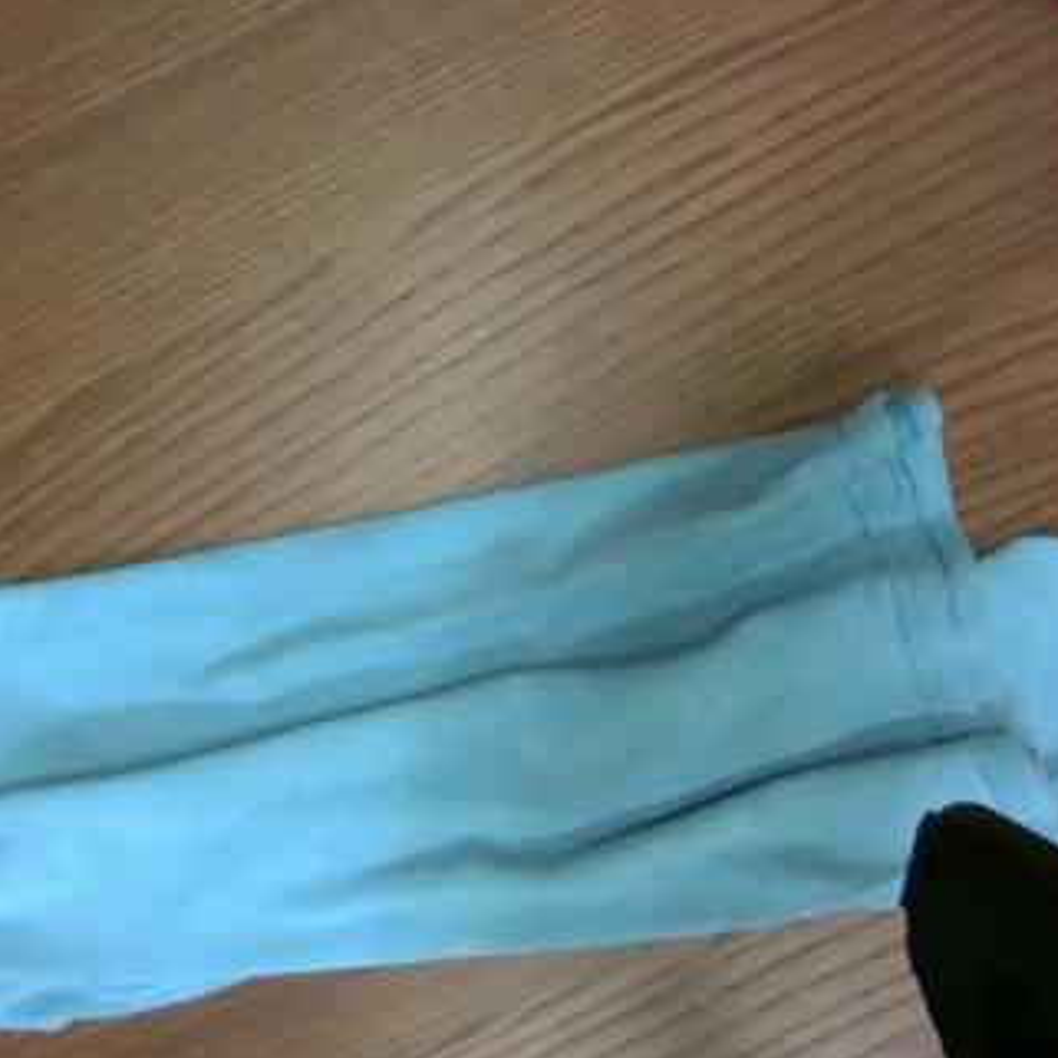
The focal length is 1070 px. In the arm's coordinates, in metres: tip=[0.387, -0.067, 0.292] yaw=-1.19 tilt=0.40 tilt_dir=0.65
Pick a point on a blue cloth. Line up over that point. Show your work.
Blue cloth: at (571, 713)
Spot straight below the gripper: (501, 524)
Error right in the image ≈ 0.026 m
Error up in the image ≈ -0.069 m
Image right, in the arm's axes = (cos(yaw), sin(yaw)) = (cos(-1.19), sin(-1.19)) = (0.372, -0.928)
Image up, in the arm's axes = (-sin(yaw), cos(yaw)) = (0.928, 0.372)
Move = error right * image right + error up * image up = 0.026 * (0.372, -0.928) + (-0.069) * (0.928, 0.372) = (-0.054, -0.050) m
Goal = tip + move = (0.387, -0.067) + (-0.054, -0.050) = (0.333, -0.117) m
Distance to move = sqrt((-0.054)^2 + (-0.050)^2) = 0.074 m
Lined up before moving (within 0.02 m)? 0.074 >= 0.02, so no
